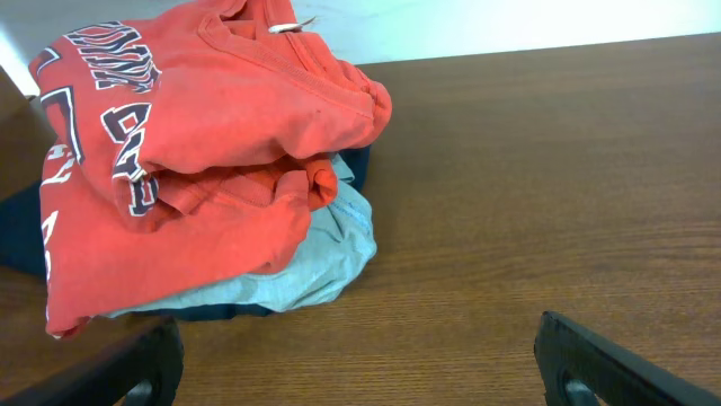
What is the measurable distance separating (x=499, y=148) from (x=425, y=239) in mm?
153

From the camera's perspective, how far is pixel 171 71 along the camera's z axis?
214 millimetres

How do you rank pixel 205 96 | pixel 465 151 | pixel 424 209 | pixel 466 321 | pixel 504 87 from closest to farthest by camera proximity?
pixel 205 96
pixel 466 321
pixel 424 209
pixel 465 151
pixel 504 87

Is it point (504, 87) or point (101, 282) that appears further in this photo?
point (504, 87)

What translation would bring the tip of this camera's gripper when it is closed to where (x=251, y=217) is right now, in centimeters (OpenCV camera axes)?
(-6.4, -2.6, 12.1)

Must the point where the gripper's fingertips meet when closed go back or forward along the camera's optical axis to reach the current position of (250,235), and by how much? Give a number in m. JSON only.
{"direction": "forward", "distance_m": 0.117}

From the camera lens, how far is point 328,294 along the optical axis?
0.258 m

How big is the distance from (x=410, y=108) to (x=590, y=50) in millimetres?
315

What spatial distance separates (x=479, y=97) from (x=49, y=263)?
1.498ft

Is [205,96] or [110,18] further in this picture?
[110,18]

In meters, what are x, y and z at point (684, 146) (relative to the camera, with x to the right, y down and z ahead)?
(0.324, -0.058, 0.364)

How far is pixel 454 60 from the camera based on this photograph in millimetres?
560

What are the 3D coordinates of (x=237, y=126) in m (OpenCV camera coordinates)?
(-0.065, -0.040, 0.191)

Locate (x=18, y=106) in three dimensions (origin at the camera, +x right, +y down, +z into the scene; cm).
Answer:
(-54.1, -15.3, 57.1)

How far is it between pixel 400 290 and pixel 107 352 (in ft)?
0.706

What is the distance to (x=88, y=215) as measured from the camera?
22.0 centimetres

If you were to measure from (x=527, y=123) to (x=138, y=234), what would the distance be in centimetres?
39.5

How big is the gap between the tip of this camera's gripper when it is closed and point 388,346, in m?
0.157

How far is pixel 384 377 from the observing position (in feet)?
0.737

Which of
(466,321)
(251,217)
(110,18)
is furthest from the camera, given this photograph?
(110,18)

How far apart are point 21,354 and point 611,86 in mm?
647

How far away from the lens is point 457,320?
0.815 ft

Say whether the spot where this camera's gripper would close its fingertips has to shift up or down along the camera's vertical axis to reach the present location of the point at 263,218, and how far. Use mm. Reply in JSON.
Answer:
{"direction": "up", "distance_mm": 25}

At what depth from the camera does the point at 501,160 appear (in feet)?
1.220

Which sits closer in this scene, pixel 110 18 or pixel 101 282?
pixel 101 282

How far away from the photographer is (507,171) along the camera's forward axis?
35.8cm

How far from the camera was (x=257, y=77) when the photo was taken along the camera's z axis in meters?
0.214
